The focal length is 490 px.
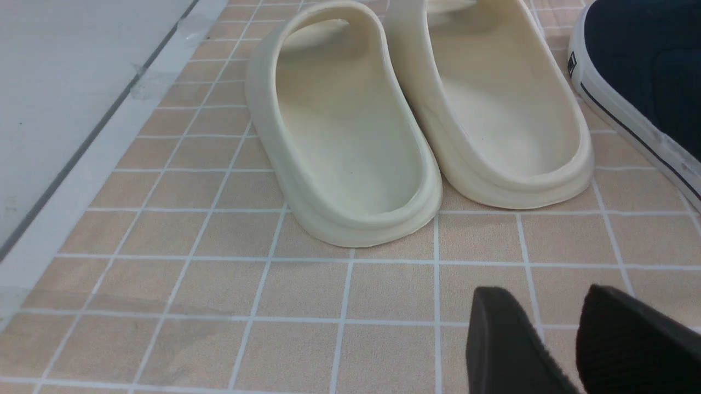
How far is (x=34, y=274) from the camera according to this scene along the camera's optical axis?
0.984 ft

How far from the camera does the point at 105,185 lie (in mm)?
354

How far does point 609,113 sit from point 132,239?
0.323 m

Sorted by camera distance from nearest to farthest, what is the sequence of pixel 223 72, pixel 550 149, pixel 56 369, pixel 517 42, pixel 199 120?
pixel 56 369
pixel 550 149
pixel 517 42
pixel 199 120
pixel 223 72

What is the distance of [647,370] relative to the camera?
9.1 centimetres

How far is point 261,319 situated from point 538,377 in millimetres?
196

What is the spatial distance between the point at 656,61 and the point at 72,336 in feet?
1.226

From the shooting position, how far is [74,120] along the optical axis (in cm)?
45.5

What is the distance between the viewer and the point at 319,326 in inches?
9.99

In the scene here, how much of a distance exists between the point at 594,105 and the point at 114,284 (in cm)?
33.4

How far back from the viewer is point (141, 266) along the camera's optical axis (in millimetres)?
295

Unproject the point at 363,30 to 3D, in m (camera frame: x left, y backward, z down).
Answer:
(-0.008, -0.350, -0.122)

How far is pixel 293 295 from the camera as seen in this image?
269 millimetres

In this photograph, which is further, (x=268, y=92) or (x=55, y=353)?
(x=268, y=92)

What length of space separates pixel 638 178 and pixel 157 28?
52.2 centimetres

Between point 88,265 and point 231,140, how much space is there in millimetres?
133

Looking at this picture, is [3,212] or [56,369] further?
[3,212]

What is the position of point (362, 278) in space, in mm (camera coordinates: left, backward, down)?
(-5, -272, 41)

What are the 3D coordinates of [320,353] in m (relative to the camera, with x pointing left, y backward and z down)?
(0.016, -0.243, 0.074)

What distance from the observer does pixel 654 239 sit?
0.271m

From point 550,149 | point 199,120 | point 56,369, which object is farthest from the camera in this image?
point 199,120

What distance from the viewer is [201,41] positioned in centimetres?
50.6

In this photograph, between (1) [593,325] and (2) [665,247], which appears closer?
(1) [593,325]
